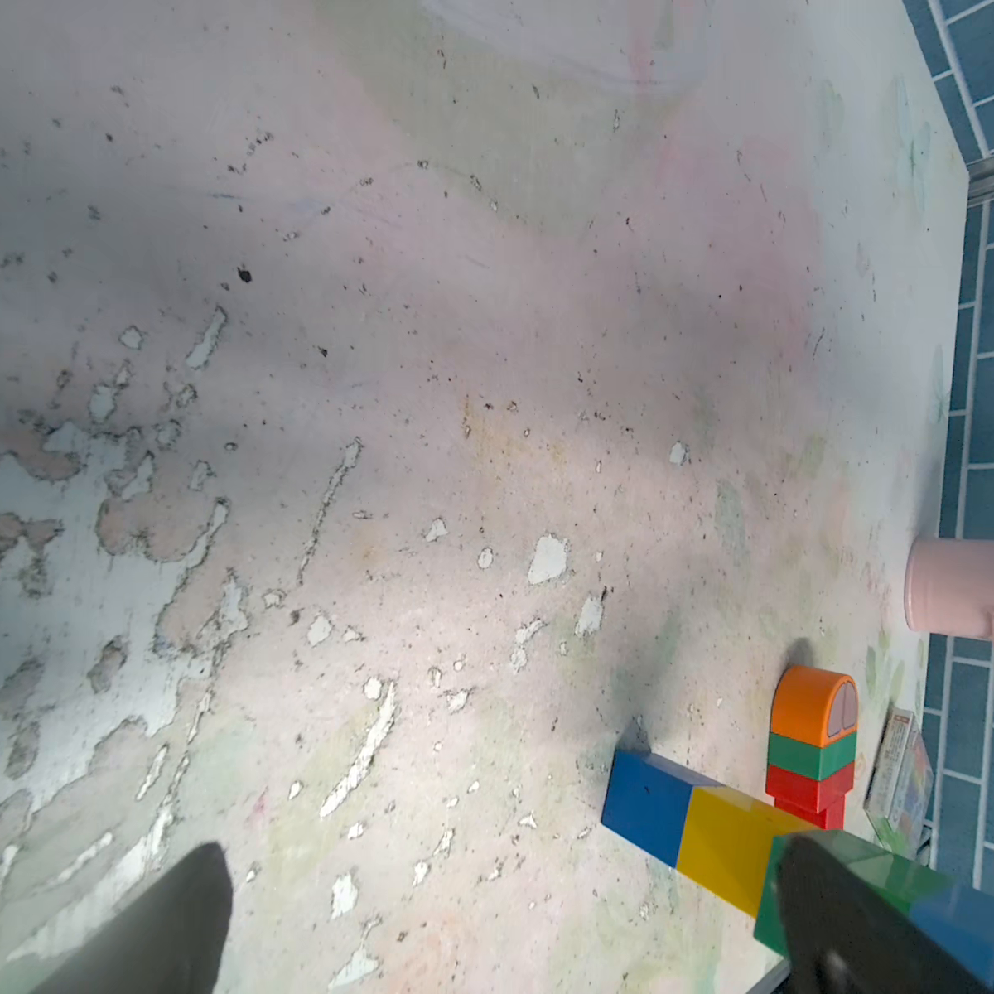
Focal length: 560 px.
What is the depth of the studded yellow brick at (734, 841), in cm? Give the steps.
True size ~ 3.8 cm
Opposite edges: (705, 888), (759, 801)
Size in pixels = sqrt((759 - 705)**2 + (888 - 801)**2) = 102 px
Distance from the camera = focal length * true size / size in pixels = 560 * 3.8 / 102 = 20.9 cm
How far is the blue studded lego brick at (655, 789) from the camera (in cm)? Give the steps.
True size ~ 3.8 cm
Opposite edges: (629, 841), (670, 761)
Size in pixels = sqrt((670 - 629)**2 + (841 - 761)**2) = 90 px
Distance from the camera = focal length * true size / size in pixels = 560 * 3.8 / 90 = 23.6 cm
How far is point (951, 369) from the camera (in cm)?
63.6
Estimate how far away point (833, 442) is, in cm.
41.1
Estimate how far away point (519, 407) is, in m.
0.21
